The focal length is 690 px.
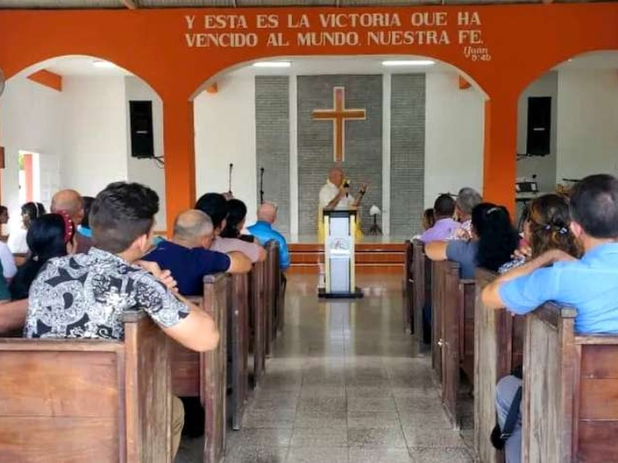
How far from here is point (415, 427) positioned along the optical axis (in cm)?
346

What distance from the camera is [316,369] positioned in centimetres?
452

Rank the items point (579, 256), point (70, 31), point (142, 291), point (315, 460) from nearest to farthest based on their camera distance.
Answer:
1. point (142, 291)
2. point (579, 256)
3. point (315, 460)
4. point (70, 31)

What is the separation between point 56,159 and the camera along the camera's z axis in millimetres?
12332

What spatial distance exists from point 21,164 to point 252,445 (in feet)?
31.7

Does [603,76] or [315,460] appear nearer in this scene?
[315,460]

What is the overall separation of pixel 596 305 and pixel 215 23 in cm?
602

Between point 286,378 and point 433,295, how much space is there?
1066mm

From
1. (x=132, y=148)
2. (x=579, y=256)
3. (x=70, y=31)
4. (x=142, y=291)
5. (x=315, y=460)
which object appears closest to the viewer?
(x=142, y=291)

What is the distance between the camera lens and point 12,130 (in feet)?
34.2

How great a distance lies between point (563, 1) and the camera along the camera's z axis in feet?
23.1

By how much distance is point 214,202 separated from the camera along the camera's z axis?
403 centimetres

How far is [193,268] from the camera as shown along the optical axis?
3.05m

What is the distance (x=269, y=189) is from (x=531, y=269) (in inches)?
409

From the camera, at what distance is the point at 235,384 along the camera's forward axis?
346 centimetres

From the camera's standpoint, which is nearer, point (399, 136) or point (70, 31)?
point (70, 31)

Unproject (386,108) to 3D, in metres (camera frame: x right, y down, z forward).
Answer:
(1.37, -2.20, 12.29)

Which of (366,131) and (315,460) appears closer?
(315,460)

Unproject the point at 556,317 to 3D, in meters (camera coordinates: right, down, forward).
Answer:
(0.65, 0.23, 1.82)

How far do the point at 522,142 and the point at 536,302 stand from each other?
1068cm

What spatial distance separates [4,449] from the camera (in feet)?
6.06

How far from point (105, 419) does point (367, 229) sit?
10.5 meters

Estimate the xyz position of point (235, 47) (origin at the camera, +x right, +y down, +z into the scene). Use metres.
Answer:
(-0.77, -1.92, 7.20)
